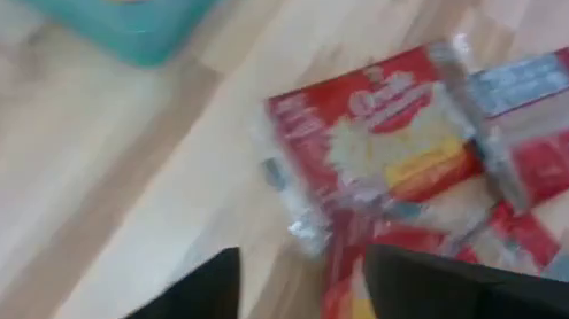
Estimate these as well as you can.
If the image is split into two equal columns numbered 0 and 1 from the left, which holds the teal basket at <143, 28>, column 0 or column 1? column 0
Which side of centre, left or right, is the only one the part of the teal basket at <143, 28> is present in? left
